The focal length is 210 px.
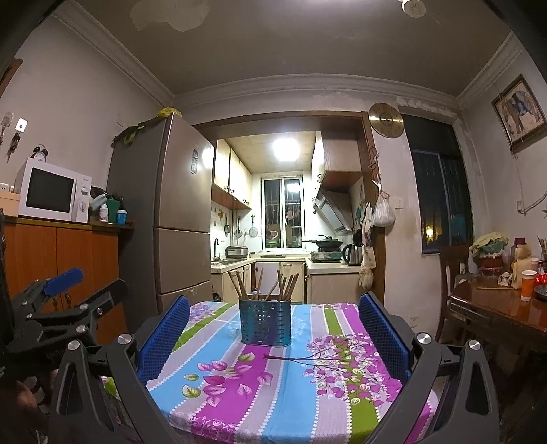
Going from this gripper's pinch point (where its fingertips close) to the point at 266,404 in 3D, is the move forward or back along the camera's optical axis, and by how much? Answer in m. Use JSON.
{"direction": "forward", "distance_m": 0.154}

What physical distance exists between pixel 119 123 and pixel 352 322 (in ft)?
6.425

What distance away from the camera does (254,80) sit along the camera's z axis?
1.620m

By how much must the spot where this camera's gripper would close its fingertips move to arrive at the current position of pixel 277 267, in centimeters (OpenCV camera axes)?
(7.5, 51.2, 313.0)

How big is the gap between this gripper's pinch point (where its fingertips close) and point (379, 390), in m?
0.361

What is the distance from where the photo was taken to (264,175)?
3.902 m

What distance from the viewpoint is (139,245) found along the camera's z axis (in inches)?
39.53

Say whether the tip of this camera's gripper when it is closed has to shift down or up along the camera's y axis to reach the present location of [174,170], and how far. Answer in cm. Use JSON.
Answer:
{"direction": "up", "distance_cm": 39.3}

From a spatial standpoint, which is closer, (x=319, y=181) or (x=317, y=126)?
(x=317, y=126)

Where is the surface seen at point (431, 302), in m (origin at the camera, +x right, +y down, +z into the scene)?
(1.361, 0.594, 1.352)

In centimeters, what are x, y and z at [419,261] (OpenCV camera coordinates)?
(119.5, 23.6, 139.5)

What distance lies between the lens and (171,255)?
41.62 inches

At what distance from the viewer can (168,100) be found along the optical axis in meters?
1.652

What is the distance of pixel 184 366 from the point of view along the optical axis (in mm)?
394

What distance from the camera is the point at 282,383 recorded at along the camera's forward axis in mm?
354

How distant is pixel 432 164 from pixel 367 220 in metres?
0.945

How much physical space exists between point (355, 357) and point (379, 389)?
147mm

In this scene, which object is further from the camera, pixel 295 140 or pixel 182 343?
pixel 295 140

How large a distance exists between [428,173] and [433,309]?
1221mm

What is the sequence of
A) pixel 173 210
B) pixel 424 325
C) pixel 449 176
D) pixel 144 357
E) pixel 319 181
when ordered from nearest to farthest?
1. pixel 144 357
2. pixel 173 210
3. pixel 424 325
4. pixel 449 176
5. pixel 319 181

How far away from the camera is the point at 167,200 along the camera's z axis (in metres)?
1.035

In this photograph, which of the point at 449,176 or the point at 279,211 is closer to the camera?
the point at 449,176

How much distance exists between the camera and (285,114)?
1.612 m

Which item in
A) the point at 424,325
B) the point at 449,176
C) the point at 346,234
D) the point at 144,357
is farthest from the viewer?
the point at 346,234

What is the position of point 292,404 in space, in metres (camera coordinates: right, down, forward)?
(0.035, 0.304, 0.279)

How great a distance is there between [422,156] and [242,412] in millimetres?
2162

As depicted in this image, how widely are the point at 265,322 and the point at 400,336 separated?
0.518 m
